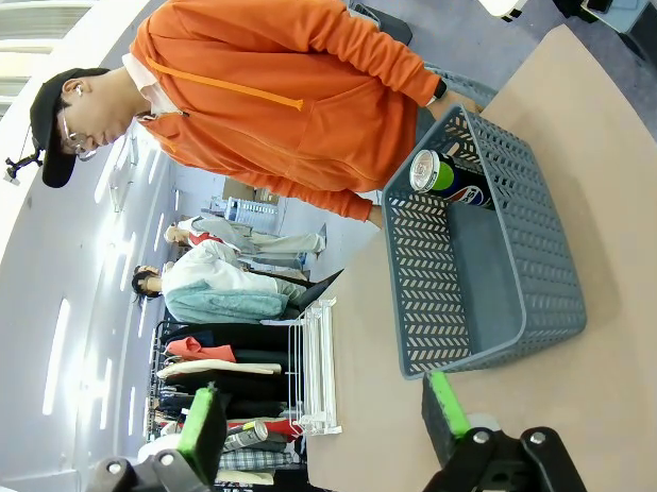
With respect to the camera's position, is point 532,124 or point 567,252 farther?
point 532,124

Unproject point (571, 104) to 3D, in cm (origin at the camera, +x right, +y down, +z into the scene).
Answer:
(31.5, -18.6, 40.7)

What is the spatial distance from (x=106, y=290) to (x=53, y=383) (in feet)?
4.544

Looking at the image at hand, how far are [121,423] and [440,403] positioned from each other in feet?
17.241

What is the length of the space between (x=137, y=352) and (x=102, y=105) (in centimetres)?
493.1

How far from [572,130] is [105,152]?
437.6 centimetres

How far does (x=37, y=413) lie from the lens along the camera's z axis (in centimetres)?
241.4

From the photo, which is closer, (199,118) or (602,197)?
(602,197)

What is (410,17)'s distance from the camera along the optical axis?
8.260ft

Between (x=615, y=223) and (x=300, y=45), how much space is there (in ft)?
1.747

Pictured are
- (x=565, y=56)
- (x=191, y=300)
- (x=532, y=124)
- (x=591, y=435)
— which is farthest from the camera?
(x=191, y=300)

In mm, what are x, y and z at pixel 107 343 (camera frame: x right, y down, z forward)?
(-2570, 1121, 3871)

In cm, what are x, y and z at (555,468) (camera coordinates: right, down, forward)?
(5.6, 5.5, 7.2)

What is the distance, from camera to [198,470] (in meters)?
0.092

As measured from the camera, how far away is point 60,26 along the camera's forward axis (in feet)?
8.944

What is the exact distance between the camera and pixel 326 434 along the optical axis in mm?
1020

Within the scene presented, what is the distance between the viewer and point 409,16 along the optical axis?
8.273 feet

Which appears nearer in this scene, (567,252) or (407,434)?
(567,252)

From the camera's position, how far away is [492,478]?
83mm

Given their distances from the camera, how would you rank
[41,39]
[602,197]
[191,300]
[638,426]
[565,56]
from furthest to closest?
[41,39] → [191,300] → [565,56] → [602,197] → [638,426]

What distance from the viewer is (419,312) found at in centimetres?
51.3

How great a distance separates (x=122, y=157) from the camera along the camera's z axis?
407.5 centimetres

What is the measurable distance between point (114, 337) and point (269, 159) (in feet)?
14.119
